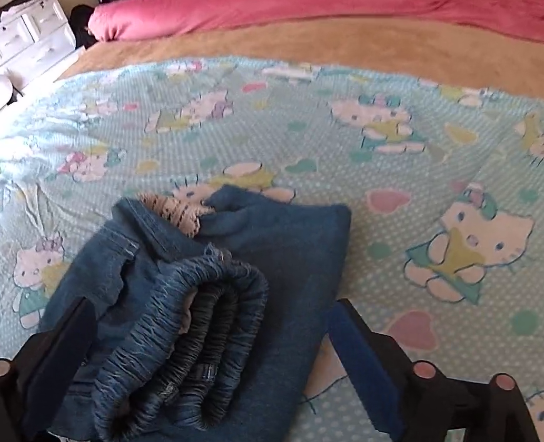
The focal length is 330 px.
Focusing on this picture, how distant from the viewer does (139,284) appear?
0.568ft

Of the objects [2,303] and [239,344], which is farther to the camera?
[2,303]

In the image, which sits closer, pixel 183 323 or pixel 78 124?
pixel 183 323

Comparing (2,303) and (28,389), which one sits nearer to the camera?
(28,389)

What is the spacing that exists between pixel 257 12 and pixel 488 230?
2.209 ft

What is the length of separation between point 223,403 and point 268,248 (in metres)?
0.10

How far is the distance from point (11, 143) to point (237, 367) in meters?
0.68

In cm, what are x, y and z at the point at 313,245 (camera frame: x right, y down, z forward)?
(2.8, 1.6, 21.2)

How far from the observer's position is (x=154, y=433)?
6.14 inches

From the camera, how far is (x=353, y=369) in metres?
0.09

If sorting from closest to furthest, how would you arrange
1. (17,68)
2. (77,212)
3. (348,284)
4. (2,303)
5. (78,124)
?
(348,284) < (2,303) < (77,212) < (78,124) < (17,68)

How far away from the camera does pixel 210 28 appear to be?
2.266ft

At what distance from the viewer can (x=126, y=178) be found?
346 mm

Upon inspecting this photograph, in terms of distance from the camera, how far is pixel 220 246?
0.22 m

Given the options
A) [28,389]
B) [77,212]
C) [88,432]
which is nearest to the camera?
[28,389]

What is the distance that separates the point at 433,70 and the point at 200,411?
0.48 m

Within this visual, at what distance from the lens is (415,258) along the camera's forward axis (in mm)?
216

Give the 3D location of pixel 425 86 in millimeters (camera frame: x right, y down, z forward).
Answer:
(199, -164, 348)

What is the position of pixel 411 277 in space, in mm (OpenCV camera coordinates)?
(98, 38, 207)

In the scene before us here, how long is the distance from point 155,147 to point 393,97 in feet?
0.99

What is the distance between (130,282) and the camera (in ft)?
0.59

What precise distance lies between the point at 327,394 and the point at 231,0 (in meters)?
0.80

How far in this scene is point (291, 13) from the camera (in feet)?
2.04
